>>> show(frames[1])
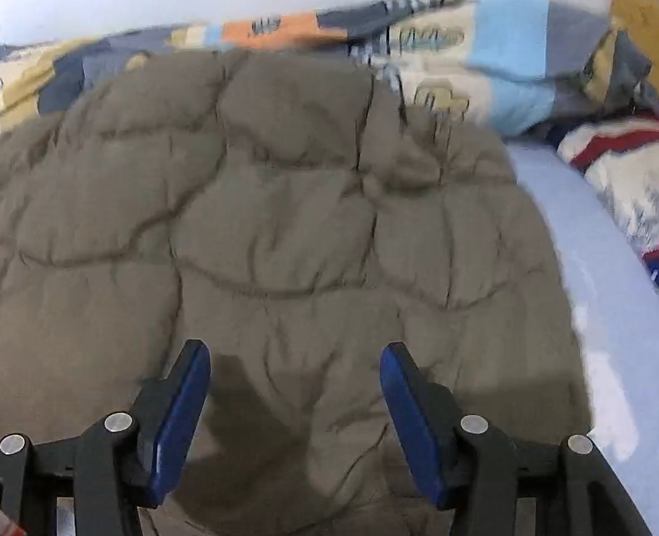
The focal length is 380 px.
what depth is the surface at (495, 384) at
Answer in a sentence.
From where the picture was taken, the surface at (495, 384) is about 0.143 m away.
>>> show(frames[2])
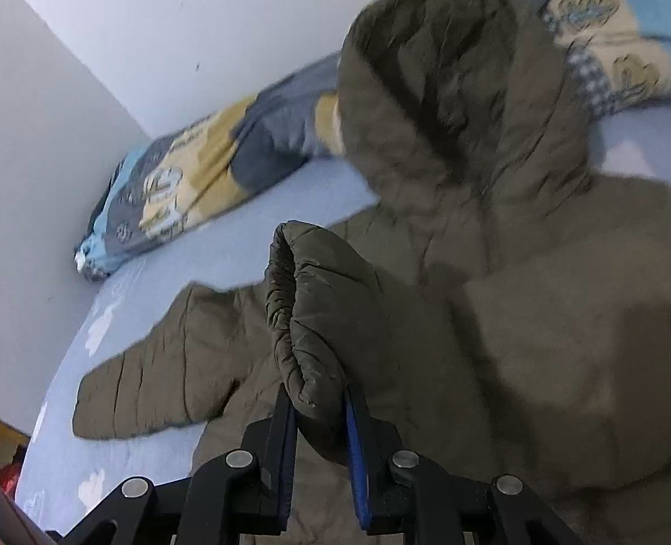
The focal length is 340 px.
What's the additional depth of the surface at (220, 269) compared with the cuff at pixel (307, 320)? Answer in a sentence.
The camera's distance to the surface at (220, 269) is greater than its distance to the cuff at pixel (307, 320) by 0.385 m.
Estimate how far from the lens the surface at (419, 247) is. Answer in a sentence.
The photo places the surface at (419, 247) at a depth of 0.299 m.
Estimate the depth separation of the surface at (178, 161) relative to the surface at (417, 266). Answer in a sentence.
The distance from the camera to the surface at (178, 161) exceeds that to the surface at (417, 266) by 0.413 m.
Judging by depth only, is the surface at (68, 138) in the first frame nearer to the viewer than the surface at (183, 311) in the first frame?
Nope
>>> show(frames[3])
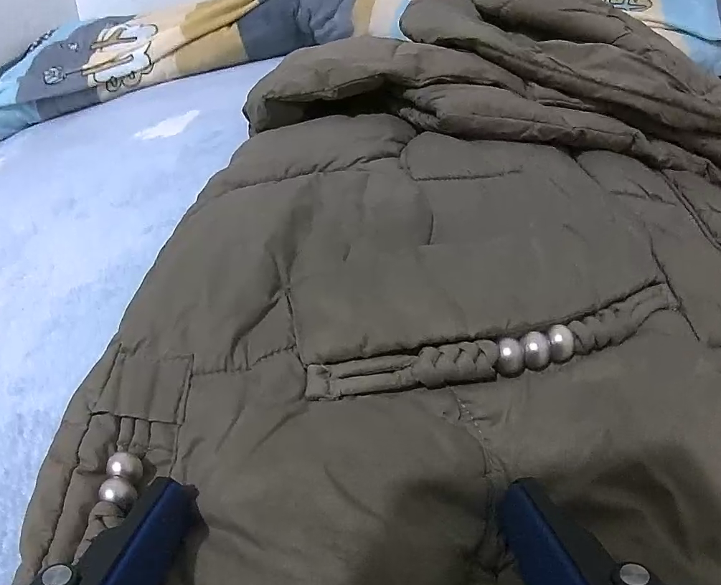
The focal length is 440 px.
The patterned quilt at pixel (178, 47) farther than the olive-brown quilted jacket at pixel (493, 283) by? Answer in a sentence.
From the viewpoint, the patterned quilt at pixel (178, 47) is farther than the olive-brown quilted jacket at pixel (493, 283) by approximately 0.445 m.
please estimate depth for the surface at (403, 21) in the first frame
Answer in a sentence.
The depth of the surface at (403, 21) in the first frame is 0.523 m.
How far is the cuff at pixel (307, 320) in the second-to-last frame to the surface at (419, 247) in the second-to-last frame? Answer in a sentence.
The segment joining the cuff at pixel (307, 320) in the second-to-last frame and the surface at (419, 247) in the second-to-last frame has a length of 0.204 m.
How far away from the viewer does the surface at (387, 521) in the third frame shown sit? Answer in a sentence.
From the lens, the surface at (387, 521) in the third frame shown is about 0.084 m away.
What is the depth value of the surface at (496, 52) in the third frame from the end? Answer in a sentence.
From the look of it, the surface at (496, 52) in the third frame from the end is 0.452 m from the camera.
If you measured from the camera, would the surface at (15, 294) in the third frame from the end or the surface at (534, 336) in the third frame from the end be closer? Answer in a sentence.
The surface at (15, 294) in the third frame from the end and the surface at (534, 336) in the third frame from the end differ in depth, and the closer of them is the surface at (15, 294) in the third frame from the end.
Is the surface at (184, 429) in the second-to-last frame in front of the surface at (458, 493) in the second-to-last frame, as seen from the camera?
Nope
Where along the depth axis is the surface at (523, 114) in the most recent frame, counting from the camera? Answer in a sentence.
The distance between the lens and the surface at (523, 114) in the most recent frame is 0.211 m.
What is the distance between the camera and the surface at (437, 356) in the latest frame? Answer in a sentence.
Looking through the camera, the surface at (437, 356) in the latest frame is about 0.125 m away.
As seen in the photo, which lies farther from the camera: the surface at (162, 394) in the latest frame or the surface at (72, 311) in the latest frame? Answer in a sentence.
Of the two, the surface at (162, 394) in the latest frame and the surface at (72, 311) in the latest frame, the farther is the surface at (72, 311) in the latest frame.
